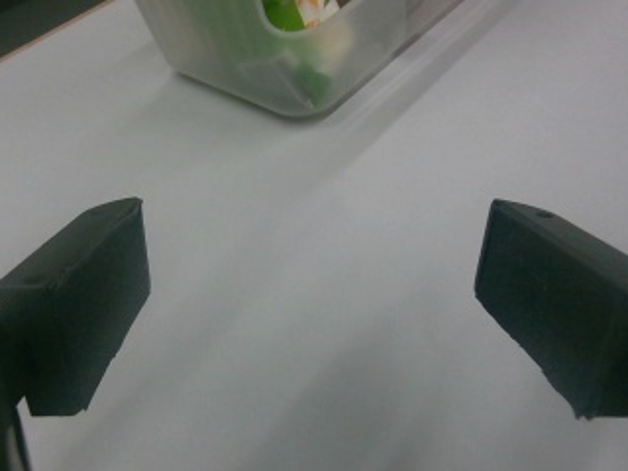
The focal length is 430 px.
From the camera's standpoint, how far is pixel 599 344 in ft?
0.241

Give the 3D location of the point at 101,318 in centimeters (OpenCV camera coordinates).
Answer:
(-4.2, 1.6, 8.1)

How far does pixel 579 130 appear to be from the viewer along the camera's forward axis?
195 mm

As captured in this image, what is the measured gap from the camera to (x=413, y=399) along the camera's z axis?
0.131 m

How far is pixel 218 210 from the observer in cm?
19.1

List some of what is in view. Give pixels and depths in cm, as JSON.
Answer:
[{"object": "bin", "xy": [291, 59], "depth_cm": 19.0}]

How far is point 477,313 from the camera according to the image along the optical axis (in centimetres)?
14.6

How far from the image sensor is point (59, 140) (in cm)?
24.7

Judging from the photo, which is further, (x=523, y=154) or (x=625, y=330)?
(x=523, y=154)

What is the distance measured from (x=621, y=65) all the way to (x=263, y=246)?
0.198 meters

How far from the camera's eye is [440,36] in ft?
0.852

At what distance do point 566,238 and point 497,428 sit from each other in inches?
2.66

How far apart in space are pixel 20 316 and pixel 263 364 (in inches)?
3.47

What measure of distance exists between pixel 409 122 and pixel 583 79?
0.087 meters

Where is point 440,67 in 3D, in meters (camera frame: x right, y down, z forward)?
(0.069, -0.093, 0.240)

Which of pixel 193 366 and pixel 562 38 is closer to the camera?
pixel 193 366

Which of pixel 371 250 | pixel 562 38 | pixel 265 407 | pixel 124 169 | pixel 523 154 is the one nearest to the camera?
pixel 265 407

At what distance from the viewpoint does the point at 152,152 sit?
8.91 inches
